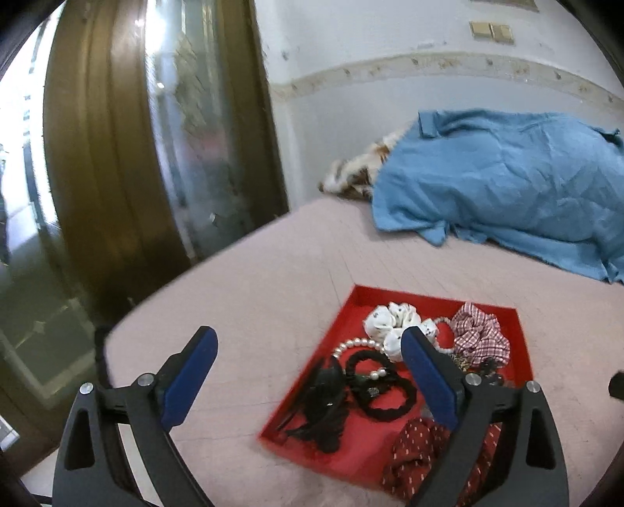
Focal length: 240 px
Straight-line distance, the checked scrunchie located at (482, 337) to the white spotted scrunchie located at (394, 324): 108 mm.
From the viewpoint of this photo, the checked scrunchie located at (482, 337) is 204 mm away.
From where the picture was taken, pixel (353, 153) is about 959 mm away.
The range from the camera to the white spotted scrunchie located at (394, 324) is 259 mm.
